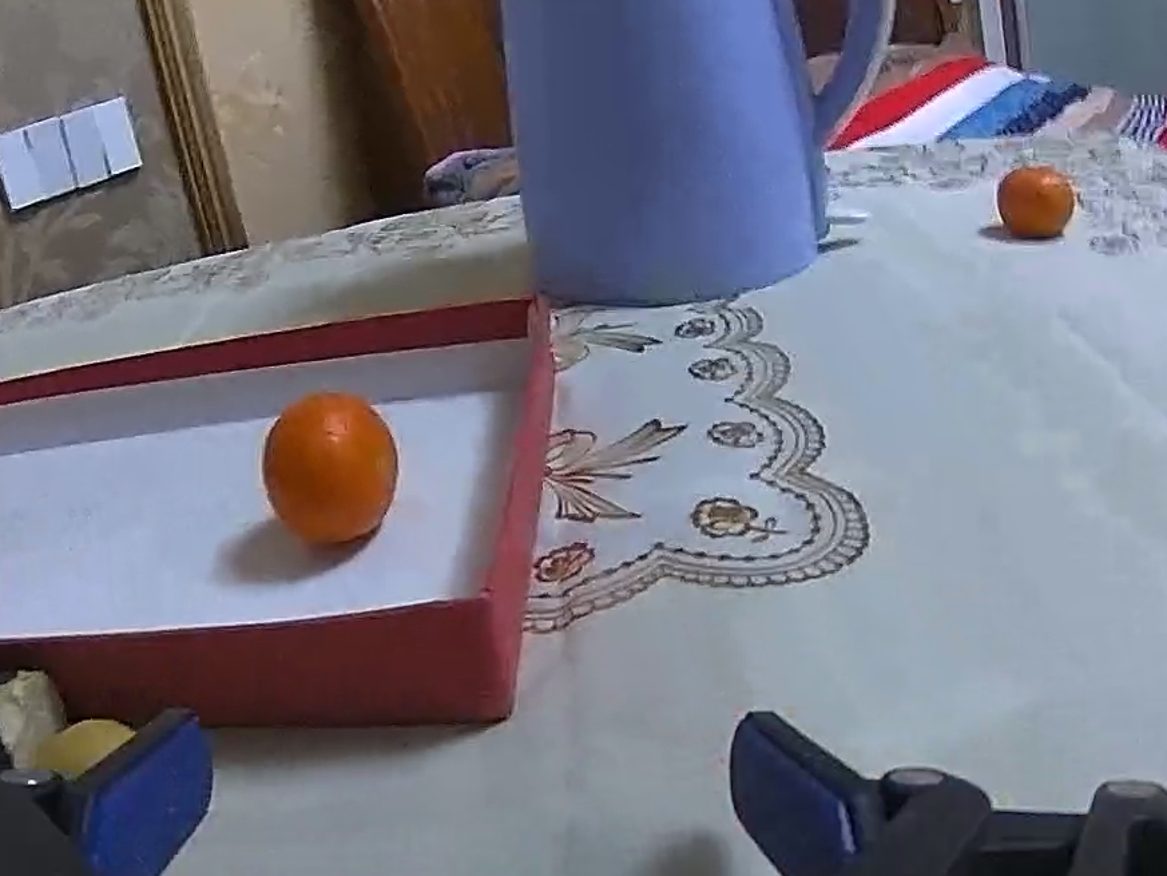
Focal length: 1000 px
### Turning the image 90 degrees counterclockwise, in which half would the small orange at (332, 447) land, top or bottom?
bottom

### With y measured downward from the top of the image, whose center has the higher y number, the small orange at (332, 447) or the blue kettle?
the small orange

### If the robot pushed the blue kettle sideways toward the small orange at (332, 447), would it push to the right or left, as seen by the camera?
left

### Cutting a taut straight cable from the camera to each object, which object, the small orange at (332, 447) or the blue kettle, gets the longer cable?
the blue kettle

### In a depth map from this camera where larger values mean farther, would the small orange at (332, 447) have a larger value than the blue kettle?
no

